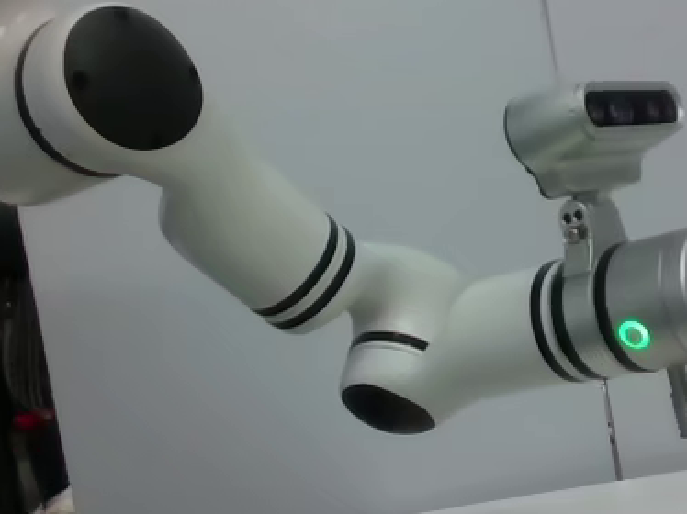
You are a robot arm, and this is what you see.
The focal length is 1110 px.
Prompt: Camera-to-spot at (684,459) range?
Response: 877 millimetres

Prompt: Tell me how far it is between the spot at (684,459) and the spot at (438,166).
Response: 307 millimetres

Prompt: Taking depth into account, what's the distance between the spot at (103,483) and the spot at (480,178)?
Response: 385 millimetres

